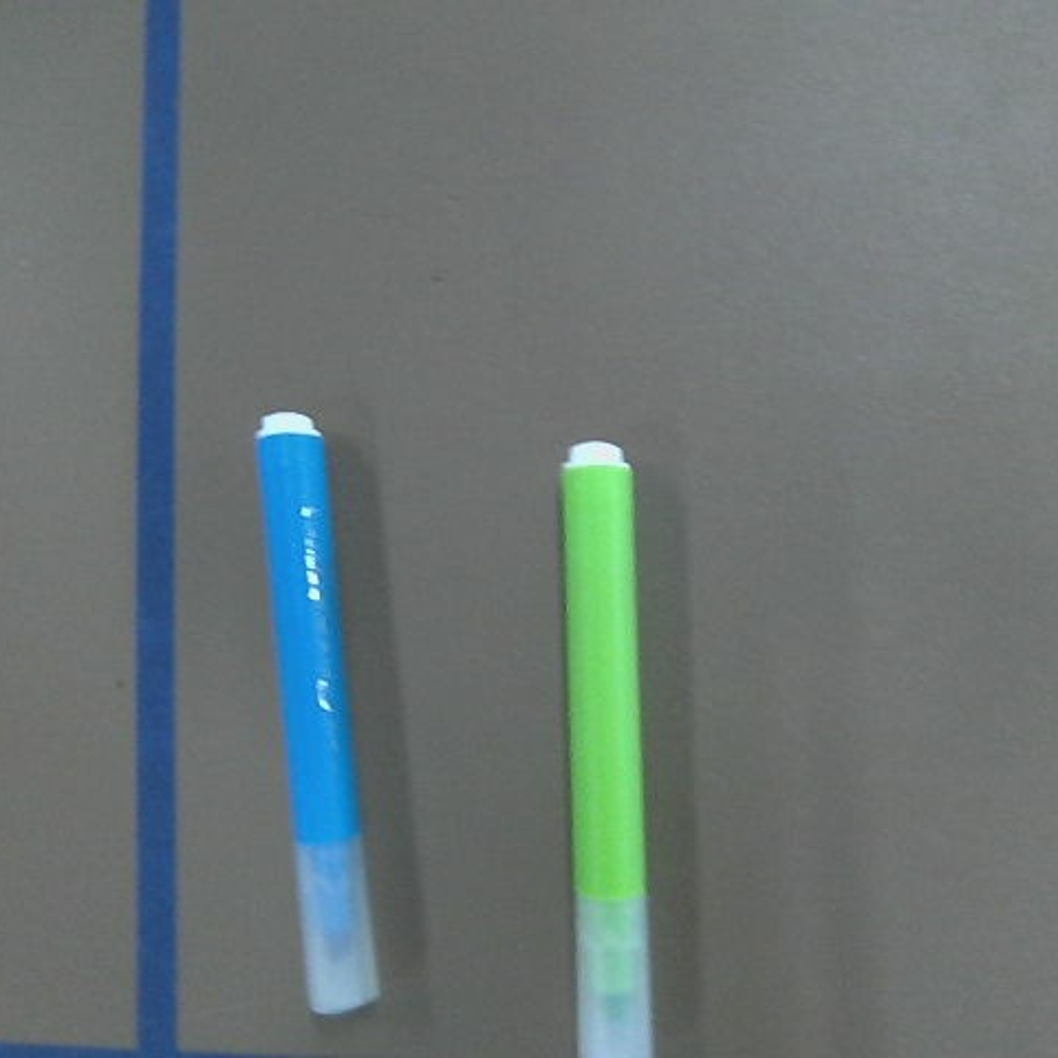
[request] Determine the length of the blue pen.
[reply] About 136 mm.
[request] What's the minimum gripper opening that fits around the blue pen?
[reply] roughly 14 mm
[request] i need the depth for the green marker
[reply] I'd say 219 mm.
